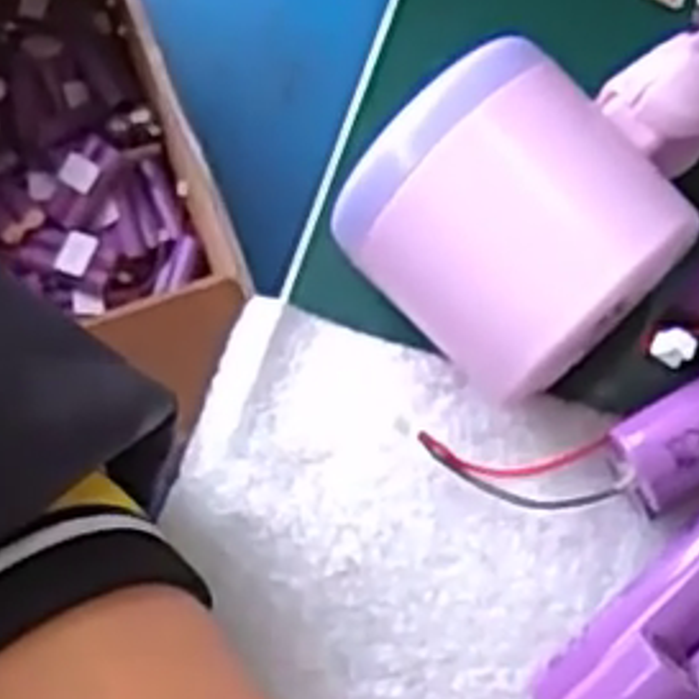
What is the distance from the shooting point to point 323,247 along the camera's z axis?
32.5 centimetres

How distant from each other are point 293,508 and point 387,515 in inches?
0.79

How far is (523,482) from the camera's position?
12.31 inches

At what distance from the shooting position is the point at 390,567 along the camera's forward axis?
309mm

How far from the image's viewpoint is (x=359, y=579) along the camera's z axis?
309 mm

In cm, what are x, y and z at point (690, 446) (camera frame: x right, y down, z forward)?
(6.3, 1.8, 27.7)

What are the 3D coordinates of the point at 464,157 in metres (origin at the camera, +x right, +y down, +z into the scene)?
(0.022, -0.036, 0.287)

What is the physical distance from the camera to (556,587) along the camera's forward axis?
305mm

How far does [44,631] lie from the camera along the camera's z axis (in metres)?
0.251

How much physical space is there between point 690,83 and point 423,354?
0.255ft

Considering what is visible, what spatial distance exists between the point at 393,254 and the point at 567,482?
0.060 meters

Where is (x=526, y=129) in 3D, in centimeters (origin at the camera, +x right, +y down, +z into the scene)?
(3.4, -4.1, 28.9)

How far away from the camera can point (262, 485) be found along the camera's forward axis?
317 mm

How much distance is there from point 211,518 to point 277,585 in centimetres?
2.1

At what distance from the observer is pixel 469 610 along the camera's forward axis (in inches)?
12.04

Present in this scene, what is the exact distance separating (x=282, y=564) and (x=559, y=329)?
0.251ft

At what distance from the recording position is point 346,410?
1.055 feet
